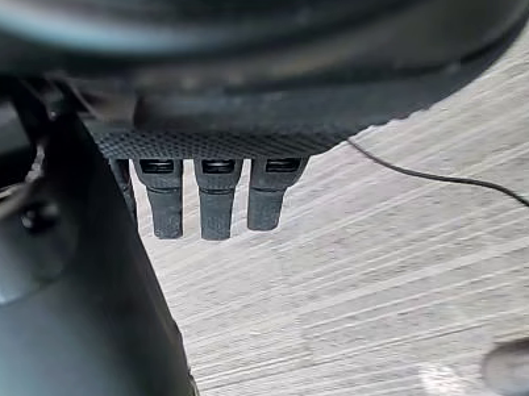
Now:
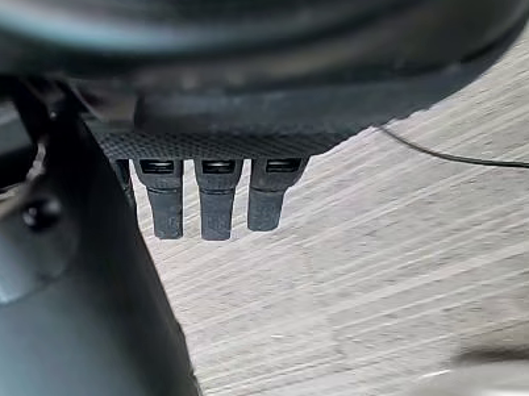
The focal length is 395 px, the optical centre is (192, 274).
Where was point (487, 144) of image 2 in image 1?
[445, 160]
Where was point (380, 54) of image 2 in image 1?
on the gripper
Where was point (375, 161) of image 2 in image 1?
[345, 173]
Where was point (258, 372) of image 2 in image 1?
[237, 365]
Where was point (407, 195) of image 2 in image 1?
[371, 206]
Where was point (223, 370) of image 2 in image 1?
[205, 362]
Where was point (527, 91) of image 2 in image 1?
[483, 111]
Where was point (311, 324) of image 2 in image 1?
[283, 322]
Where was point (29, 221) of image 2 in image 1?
on the gripper
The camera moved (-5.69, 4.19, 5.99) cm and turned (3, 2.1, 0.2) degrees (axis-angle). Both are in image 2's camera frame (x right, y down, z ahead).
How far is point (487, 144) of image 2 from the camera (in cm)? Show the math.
In image 1: (445, 160)
Lens distortion: small
Corrected for the turn = (445, 160) rotated by (-3, -2.1, -0.2) degrees = (421, 184)
Parallax in x = 421 - 487 = -66 px
Pixels from centre = 421 - 192 = 229 px
Depth = (focal length · move right - pixels from centre · move ahead) / parallax = (395 · (-5.69) - 229 · 5.99) / (-66) = (-2247.55 - 1371.71) / (-66) = -3619.26 / (-66) = 54.8 cm
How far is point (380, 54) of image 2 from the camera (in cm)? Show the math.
In image 1: it moves with the camera, so can't triangulate
Depth ≈ 4.4 cm
